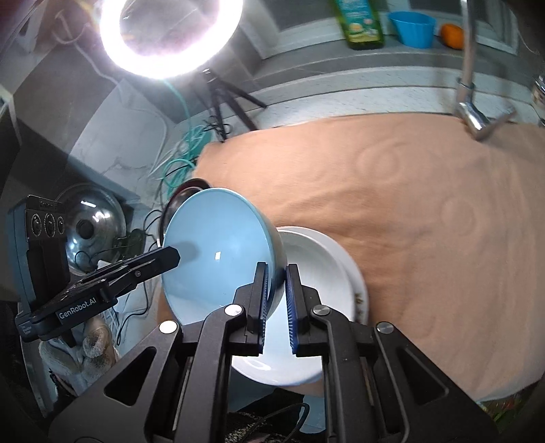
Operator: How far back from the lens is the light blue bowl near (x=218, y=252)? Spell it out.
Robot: seventeen centimetres
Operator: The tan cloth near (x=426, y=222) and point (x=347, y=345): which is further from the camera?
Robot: the tan cloth near (x=426, y=222)
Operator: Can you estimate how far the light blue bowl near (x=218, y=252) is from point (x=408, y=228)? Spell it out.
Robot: twenty-two centimetres
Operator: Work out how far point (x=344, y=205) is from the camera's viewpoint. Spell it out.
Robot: twenty-seven centimetres
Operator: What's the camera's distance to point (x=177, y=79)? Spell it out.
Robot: forty-six centimetres
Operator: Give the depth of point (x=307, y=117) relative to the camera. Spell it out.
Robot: forty-two centimetres
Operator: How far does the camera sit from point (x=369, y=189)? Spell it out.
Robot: twenty-six centimetres
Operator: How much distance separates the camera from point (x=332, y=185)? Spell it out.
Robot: twenty-nine centimetres
